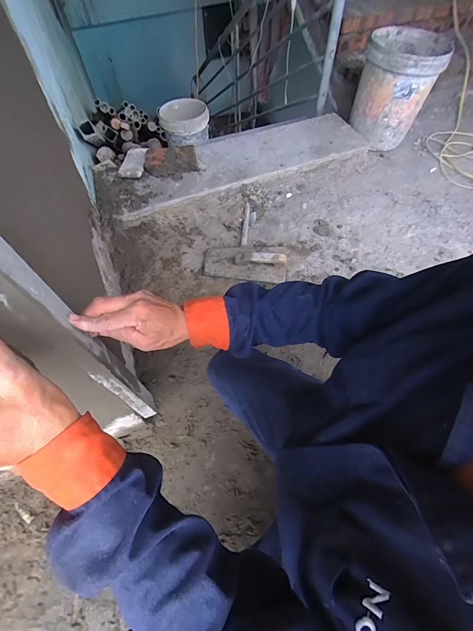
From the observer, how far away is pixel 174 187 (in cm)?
122.2

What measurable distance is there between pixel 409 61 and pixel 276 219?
689 millimetres

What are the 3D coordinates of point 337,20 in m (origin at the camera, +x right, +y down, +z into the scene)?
(0.434, -1.263, 1.310)

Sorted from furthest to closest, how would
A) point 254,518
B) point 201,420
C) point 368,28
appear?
point 368,28 > point 201,420 > point 254,518

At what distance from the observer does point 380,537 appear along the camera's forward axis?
22.0 cm

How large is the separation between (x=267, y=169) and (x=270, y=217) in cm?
24.0

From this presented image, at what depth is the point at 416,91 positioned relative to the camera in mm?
1135

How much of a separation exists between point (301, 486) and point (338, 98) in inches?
77.50

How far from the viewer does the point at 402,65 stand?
1.07 metres

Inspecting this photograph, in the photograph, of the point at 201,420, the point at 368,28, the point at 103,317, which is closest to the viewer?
the point at 103,317

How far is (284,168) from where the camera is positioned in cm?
126.9

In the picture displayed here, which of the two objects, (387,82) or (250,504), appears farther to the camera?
(387,82)

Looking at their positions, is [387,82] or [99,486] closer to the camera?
[99,486]

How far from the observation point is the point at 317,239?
112.9 centimetres

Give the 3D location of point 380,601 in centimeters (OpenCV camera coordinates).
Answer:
(8.9, 17.6, 18.9)

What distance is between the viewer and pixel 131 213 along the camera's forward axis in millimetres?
1161

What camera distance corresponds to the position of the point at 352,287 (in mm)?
408

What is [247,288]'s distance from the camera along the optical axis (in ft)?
1.47

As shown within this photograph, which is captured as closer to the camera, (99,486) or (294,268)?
(99,486)

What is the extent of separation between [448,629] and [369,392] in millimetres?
168

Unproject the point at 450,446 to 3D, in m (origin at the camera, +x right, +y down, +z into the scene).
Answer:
(0.133, 0.081, 0.189)

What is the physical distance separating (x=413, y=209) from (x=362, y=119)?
17.54 inches
